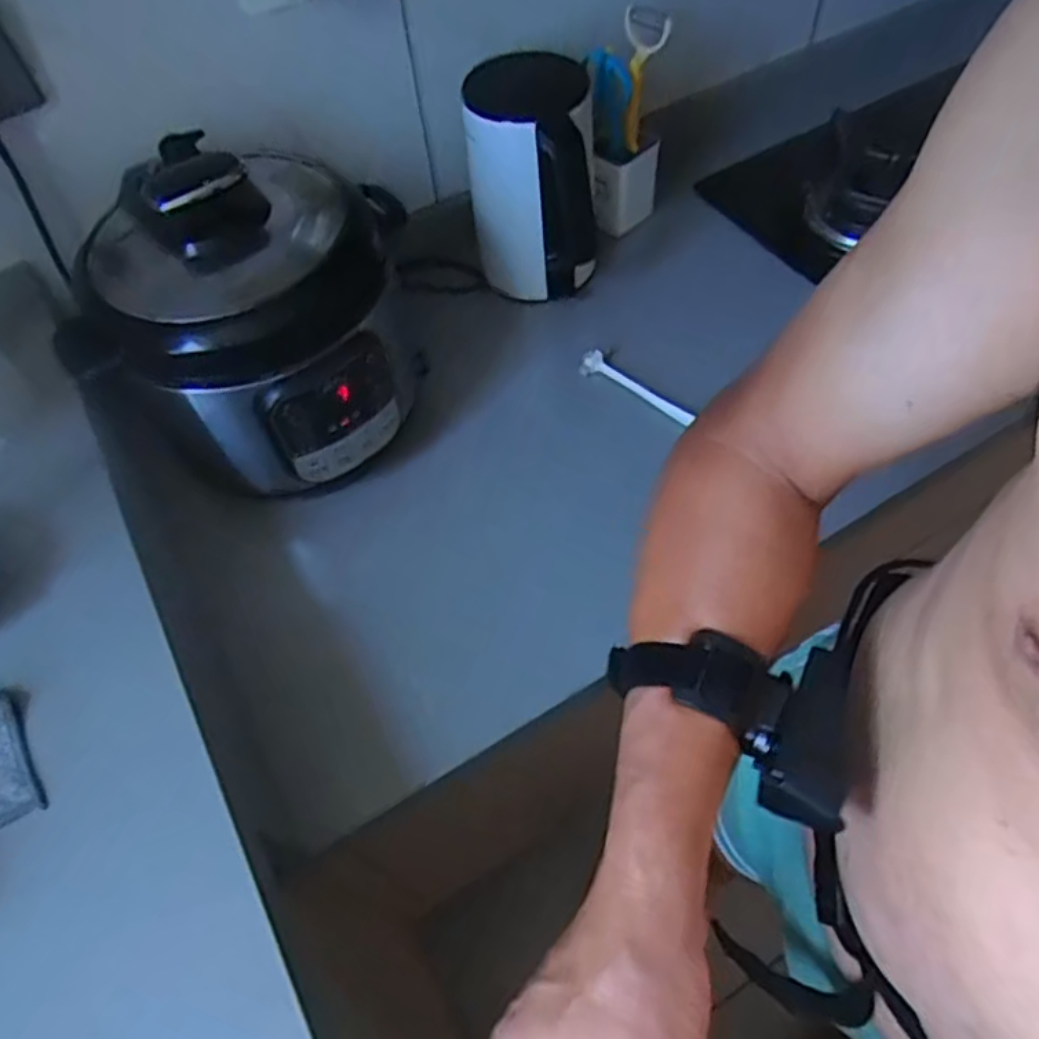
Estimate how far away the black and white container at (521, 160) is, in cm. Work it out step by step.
Edge pixels: (524, 52), (535, 302)
Physical size ≈ 28.6 cm
Size in the image = √((535 - 524)² + (302 - 52)²) = 250 px
Focal length ≈ 770 px
Distance = focal length × physical size / size in the image = 770 × 28.6 / 250 = 88.1 cm
